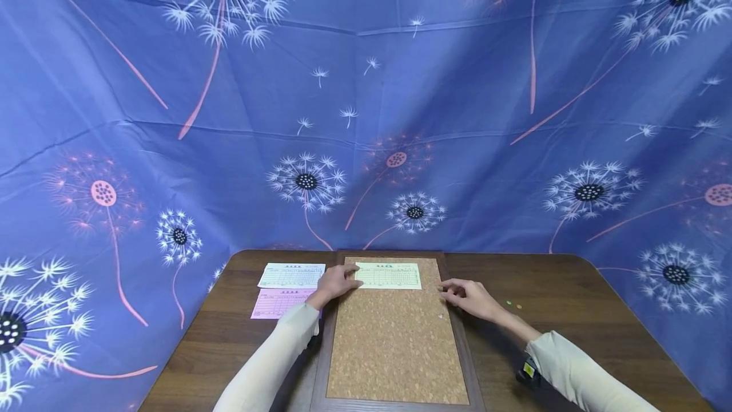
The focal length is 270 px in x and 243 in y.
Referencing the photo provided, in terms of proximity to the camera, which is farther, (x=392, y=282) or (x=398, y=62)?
(x=392, y=282)

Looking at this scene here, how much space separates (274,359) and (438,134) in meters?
0.503

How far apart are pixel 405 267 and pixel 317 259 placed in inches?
10.05

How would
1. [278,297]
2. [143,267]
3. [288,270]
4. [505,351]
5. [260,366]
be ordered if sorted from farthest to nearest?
[288,270], [278,297], [505,351], [143,267], [260,366]

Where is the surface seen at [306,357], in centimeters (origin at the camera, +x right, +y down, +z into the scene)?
(-10.9, 34.3, 54.2)

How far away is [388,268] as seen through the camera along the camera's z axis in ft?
2.337

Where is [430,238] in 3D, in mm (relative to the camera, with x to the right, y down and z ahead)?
(196, 98, 726)

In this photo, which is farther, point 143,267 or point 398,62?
point 143,267

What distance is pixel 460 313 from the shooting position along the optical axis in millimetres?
603

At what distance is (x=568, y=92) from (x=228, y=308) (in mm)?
856

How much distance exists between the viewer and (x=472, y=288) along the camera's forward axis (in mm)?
546

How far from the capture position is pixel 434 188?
602 mm

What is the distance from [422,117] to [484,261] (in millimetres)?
500

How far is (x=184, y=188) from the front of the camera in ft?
1.900

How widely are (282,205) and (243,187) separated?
10.2 cm

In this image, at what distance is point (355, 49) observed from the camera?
404 millimetres

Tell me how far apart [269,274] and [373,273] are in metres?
0.285

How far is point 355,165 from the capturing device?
0.537 meters

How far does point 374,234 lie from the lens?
0.727 metres

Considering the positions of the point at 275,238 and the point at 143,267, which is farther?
the point at 275,238

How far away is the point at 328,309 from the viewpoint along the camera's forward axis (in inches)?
24.23

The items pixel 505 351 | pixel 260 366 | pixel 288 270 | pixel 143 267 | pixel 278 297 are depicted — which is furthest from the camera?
pixel 288 270

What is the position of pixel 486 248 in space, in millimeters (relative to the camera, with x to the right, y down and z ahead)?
(363, 132, 754)
